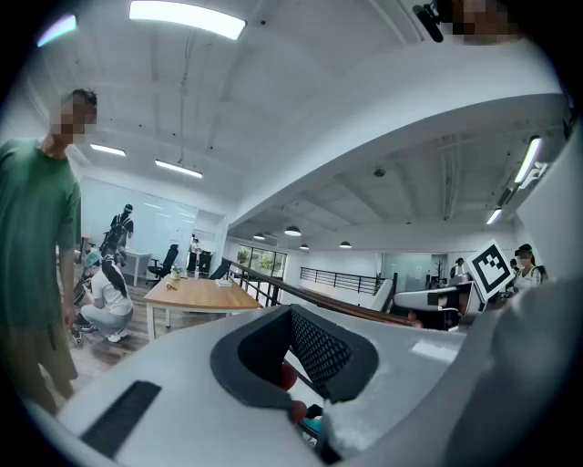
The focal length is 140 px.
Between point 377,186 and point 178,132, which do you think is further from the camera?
point 377,186

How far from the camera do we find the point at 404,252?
490.8cm

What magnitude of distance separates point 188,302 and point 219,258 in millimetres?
3623

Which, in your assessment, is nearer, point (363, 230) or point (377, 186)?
point (377, 186)

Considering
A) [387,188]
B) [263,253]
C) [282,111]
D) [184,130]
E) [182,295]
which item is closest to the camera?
[182,295]

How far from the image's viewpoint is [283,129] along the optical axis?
8.099 feet

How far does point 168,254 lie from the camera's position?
2958 millimetres

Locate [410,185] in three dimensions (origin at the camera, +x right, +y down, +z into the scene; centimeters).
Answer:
(342.0, -140.1, 309.7)

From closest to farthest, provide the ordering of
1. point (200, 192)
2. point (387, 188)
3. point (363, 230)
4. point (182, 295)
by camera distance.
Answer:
point (182, 295)
point (387, 188)
point (200, 192)
point (363, 230)

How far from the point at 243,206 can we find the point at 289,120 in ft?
7.42

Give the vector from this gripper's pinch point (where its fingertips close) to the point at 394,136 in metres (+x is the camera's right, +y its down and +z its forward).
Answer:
(0.742, -0.763, 0.618)

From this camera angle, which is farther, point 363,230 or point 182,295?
point 363,230

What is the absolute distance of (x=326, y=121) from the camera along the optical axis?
1381 millimetres

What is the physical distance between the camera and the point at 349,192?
163.09 inches

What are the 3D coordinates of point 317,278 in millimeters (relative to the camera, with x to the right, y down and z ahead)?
(1620, 2719, 8135)

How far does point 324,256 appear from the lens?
26.742 feet

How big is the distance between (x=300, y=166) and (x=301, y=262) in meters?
7.89

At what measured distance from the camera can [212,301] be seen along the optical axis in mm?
1095

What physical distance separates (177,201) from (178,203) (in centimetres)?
10.2

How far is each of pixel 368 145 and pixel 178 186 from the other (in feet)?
16.29

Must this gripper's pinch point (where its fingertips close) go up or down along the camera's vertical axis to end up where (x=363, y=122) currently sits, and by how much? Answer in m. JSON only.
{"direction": "up", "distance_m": 1.028}

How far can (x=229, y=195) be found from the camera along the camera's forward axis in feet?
14.49

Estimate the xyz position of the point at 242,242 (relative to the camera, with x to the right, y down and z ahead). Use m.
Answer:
(-2.678, 0.433, 7.388)

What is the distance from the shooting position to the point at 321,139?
1.38 m

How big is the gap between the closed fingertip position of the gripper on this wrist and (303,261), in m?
9.22

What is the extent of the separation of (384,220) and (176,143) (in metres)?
8.10

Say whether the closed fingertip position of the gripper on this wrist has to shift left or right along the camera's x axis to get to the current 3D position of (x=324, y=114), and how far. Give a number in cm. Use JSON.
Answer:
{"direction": "right", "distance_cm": 43.9}
